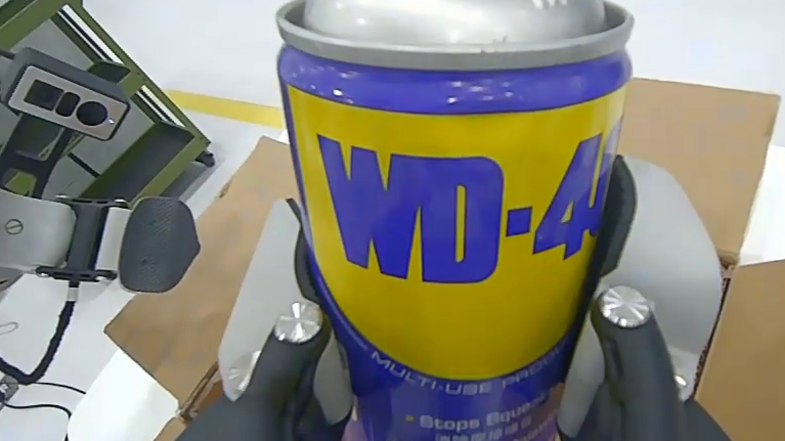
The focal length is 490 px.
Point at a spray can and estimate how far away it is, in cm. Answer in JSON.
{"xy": [455, 71], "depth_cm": 6.3}
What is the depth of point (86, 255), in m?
0.279
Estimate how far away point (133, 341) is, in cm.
38.7
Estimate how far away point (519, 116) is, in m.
0.065
